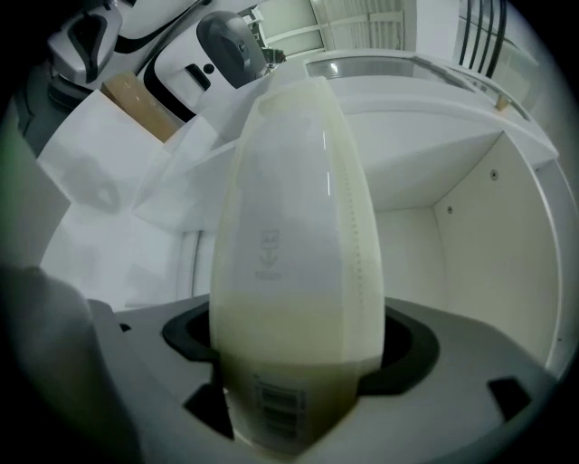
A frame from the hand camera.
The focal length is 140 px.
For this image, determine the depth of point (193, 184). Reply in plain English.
The camera is 7.3 in from point (193, 184).

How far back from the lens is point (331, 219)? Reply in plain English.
The camera is 2.9 in from point (331, 219).

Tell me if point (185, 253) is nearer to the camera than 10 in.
No

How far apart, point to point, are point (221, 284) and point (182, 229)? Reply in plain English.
Looks like 21.1 in.

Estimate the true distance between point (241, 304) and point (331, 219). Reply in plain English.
Straight line: 2.7 in.

